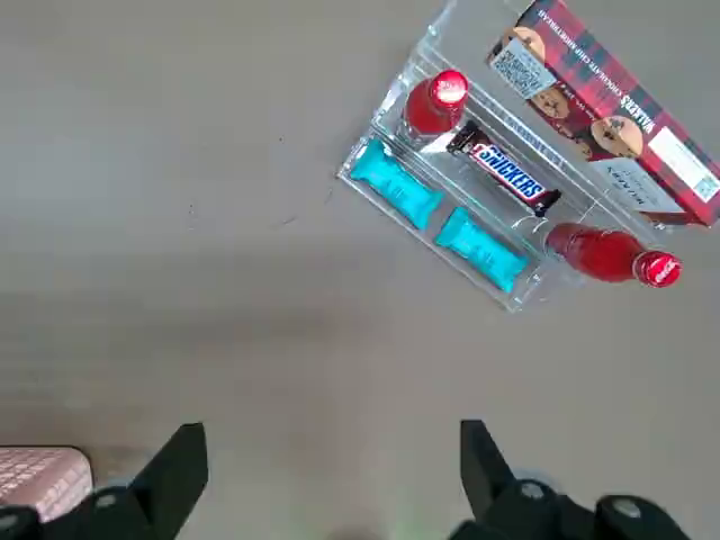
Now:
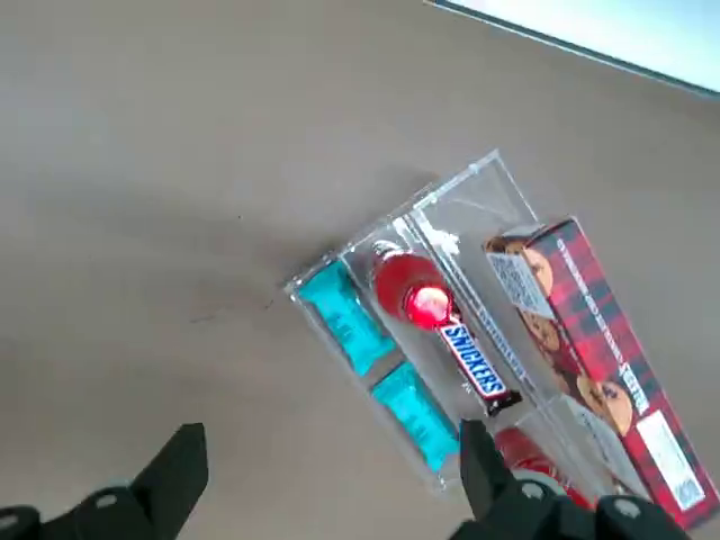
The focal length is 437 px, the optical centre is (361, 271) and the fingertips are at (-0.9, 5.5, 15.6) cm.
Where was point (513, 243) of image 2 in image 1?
[505, 32]
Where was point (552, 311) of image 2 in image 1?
[552, 73]
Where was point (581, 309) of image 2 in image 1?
[574, 63]
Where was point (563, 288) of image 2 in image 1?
[554, 50]
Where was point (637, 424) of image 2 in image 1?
[648, 144]
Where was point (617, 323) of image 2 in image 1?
[609, 65]
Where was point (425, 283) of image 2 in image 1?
[441, 81]
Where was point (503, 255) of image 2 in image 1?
[502, 52]
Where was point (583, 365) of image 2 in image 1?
[590, 109]
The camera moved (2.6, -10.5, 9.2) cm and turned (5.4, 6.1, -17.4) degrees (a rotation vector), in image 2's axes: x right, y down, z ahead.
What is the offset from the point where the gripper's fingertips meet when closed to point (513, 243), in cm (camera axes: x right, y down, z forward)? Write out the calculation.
In image 1: (505, 32)
Lens distortion: small
With the camera's turn undone = (505, 32) rotated by (-5.4, -6.1, 17.4) degrees = (504, 132)
Disparity in y = 132 - 243 = -111 px
Pixels from centre = 132 - 271 = -139 px
Depth = (focal length * move down - pixels from centre * move ahead) / disparity = (437 * (-10.5) - (-139) * 9.2) / (-111) = (-4588.5 - (-1278.8)) / (-111) = -3309.7 / (-111) = 29.8 cm
Right of the camera = (x - centre x) * depth / focal length = (513 - 361) * 29.8 / 437 = 10.4 cm
Down from the camera = (y - centre y) * depth / focal length = (243 - 271) * 29.8 / 437 = -1.9 cm
From the fingertips = (right, down, depth) - fingertips = (10.4, -1.9, 29.8) - (-0.9, 5.5, 15.6) = (11.3, -7.4, 14.2) cm
Between the fingers? no
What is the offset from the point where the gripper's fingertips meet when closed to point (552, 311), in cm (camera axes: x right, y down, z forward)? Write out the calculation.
In image 1: (552, 73)
Lens distortion: small
With the camera's turn undone = (552, 73) rotated by (-5.4, -6.1, 17.4) degrees = (535, 181)
Disparity in y = 181 - 311 = -130 px
Pixels from centre = 181 - 271 = -90 px
Depth = (focal length * move down - pixels from centre * move ahead) / disparity = (437 * (-10.5) - (-90) * 9.2) / (-130) = (-4588.5 - (-828)) / (-130) = -3760.5 / (-130) = 28.9 cm
Right of the camera = (x - centre x) * depth / focal length = (552 - 361) * 28.9 / 437 = 12.6 cm
Down from the camera = (y - centre y) * depth / focal length = (311 - 271) * 28.9 / 437 = 2.6 cm
From the fingertips = (right, down, depth) - fingertips = (12.6, 2.6, 28.9) - (-0.9, 5.5, 15.6) = (13.5, -2.9, 13.3) cm
Between the fingers? no
